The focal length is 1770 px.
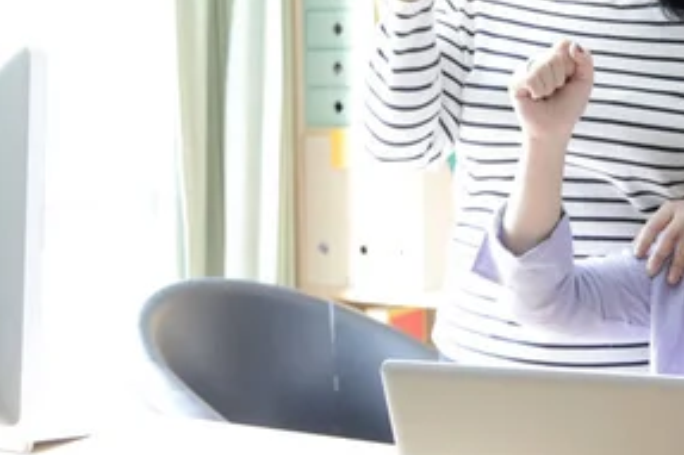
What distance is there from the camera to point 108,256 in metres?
3.72

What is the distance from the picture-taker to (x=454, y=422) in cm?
145

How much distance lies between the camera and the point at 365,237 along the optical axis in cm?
376

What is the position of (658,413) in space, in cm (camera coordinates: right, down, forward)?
(25, 14, 137)

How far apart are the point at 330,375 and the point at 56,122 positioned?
3.64 ft

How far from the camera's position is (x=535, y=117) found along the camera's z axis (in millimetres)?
1906

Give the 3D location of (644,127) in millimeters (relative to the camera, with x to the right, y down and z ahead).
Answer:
(372, -123, 2156)

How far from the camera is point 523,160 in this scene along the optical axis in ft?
6.38

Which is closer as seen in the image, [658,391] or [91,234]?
[658,391]

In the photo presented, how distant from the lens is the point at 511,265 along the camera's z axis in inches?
77.1

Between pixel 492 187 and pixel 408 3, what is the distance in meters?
0.25

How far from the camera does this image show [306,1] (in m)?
3.82

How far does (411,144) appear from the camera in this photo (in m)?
2.28

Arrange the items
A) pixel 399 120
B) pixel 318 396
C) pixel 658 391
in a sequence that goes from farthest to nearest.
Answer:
pixel 318 396 → pixel 399 120 → pixel 658 391

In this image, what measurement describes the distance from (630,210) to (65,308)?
5.75 ft

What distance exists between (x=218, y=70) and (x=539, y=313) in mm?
1896

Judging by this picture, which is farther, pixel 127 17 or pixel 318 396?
pixel 127 17

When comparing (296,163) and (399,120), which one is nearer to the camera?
(399,120)

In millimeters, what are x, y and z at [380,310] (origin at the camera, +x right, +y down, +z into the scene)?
(82, 179, 3803)

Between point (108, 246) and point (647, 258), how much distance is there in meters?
1.92

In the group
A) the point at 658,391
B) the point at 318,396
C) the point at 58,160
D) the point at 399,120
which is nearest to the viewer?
the point at 658,391

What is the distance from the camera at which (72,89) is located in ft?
11.9

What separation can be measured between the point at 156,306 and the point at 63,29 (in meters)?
1.16
